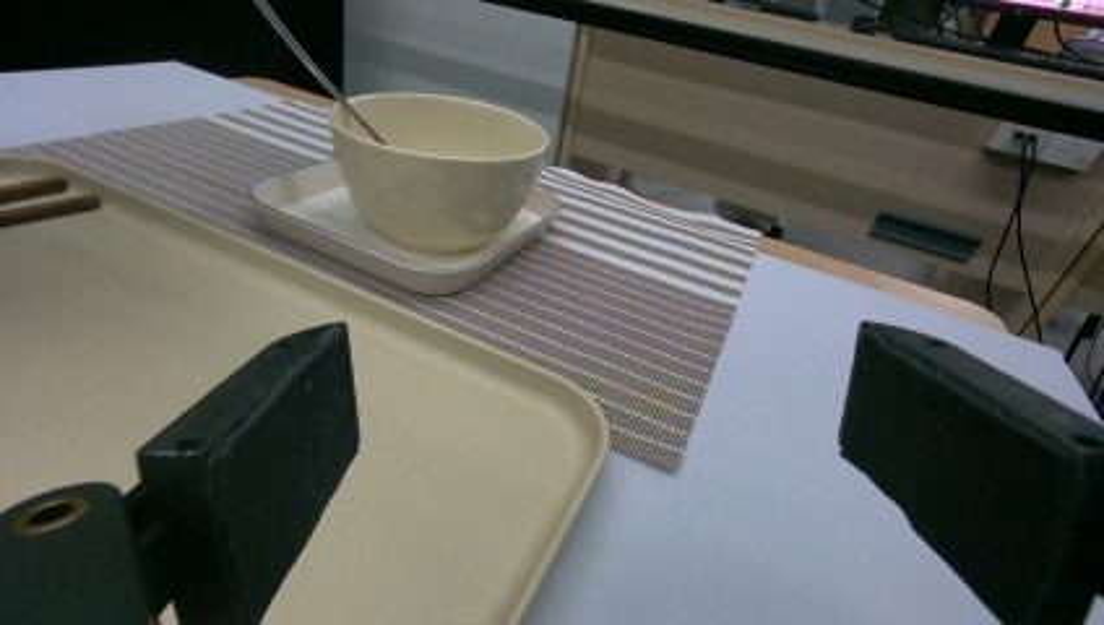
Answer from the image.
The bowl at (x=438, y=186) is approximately 0.10 meters in width.
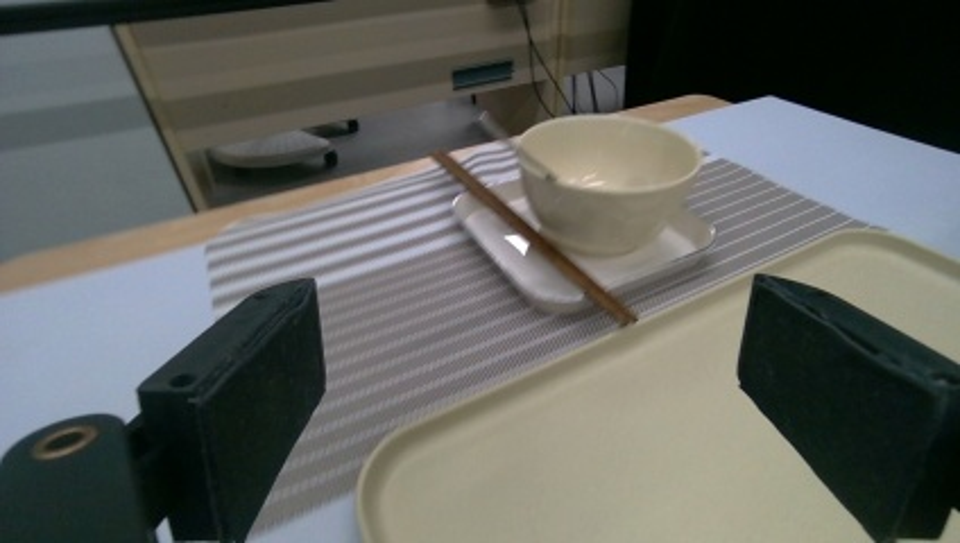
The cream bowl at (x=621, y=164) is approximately 0.10 meters in width.
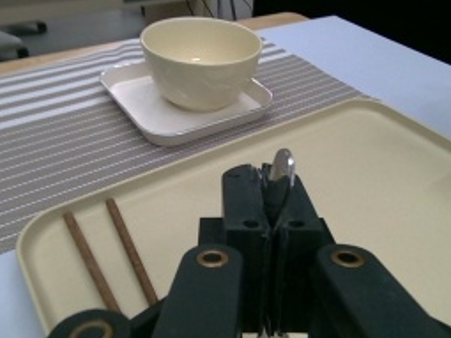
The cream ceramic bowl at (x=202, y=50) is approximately 0.10 meters in width.
